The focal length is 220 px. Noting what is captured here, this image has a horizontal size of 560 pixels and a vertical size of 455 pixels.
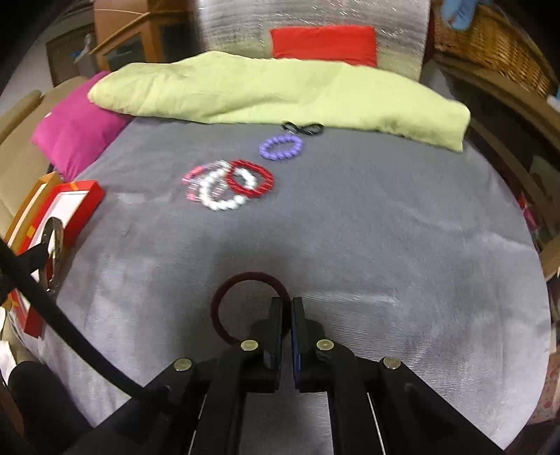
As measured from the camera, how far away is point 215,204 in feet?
0.692

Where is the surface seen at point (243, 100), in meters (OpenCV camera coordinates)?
(-0.072, -0.265, 0.320)

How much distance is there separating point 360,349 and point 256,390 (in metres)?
0.098

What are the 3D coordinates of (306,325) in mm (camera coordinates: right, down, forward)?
(10, 35, 92)

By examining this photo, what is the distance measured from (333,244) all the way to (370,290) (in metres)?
0.052

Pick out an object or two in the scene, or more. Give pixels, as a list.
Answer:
- purple bead bracelet (280, 147)
- white bead bracelet (217, 203)
- red bead bracelet (265, 182)
- dark maroon ring bracelet (224, 298)

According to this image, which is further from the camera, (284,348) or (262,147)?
(262,147)

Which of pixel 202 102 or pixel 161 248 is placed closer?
pixel 161 248

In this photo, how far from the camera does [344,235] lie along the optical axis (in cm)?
19.3

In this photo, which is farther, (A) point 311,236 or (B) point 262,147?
(B) point 262,147

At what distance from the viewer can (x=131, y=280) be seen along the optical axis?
0.564 feet

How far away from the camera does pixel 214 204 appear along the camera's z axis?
0.211 metres

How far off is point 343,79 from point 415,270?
0.381 m

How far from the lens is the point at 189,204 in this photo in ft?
0.739

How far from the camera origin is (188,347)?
0.454 feet

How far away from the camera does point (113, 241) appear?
201mm

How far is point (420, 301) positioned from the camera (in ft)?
0.498
